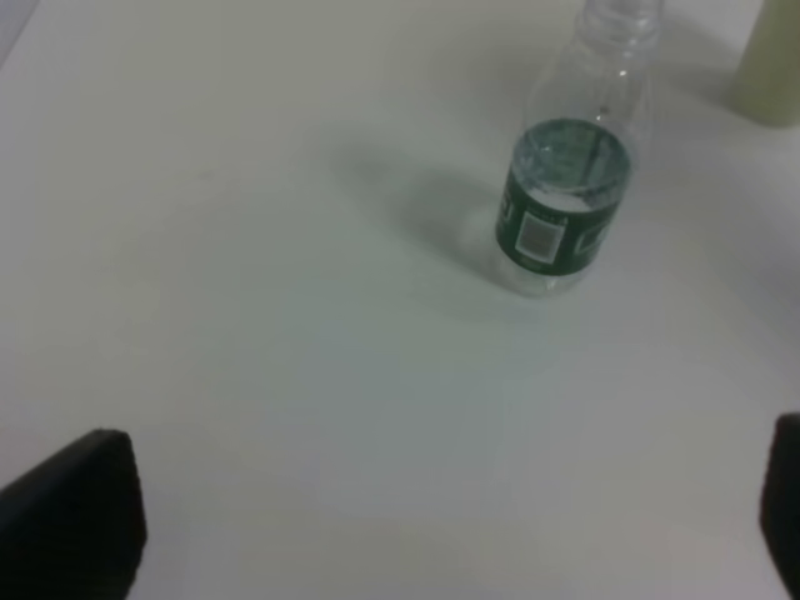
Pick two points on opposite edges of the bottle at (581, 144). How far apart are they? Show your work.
Actual size ≈ 5.6 cm
Endpoints: (524, 128), (639, 160)
Size in the image = √((639 − 524)² + (160 − 128)²) = 119 px
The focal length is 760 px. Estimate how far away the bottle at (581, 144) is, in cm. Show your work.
Depth = focal length × actual size / size in the image = 760 × 5.6 / 119 = 35.8 cm
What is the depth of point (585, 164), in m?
0.34
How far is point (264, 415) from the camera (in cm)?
35.9
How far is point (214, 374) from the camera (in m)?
0.37
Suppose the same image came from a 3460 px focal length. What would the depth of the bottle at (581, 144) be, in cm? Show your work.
Depth = focal length × actual size / size in the image = 3460 × 5.6 / 119 = 162.8 cm
